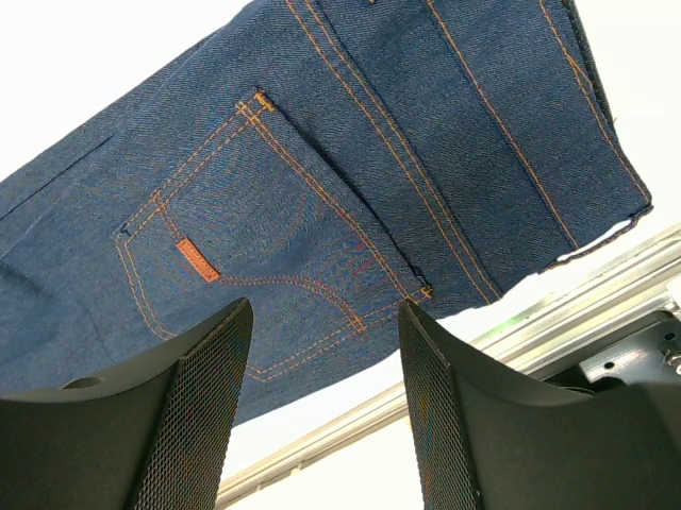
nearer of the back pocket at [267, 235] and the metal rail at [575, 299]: back pocket
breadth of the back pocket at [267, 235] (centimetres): 14.5
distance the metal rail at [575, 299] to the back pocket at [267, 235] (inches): 7.9
